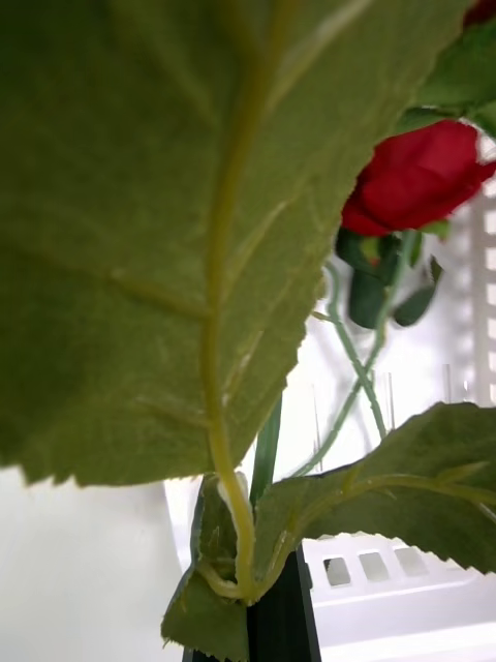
**Is pixel <476, 143> farther from the camera than pixel <467, 347>?
(A) Yes (B) No**
(B) No

**Is pixel <378, 240> farther from the camera than pixel <446, 366>?
(A) No (B) Yes**
(A) No

**Depth to pixel <322, 370>, please.
(A) 5in (B) 8in (C) 12in (D) 18in**
(C) 12in

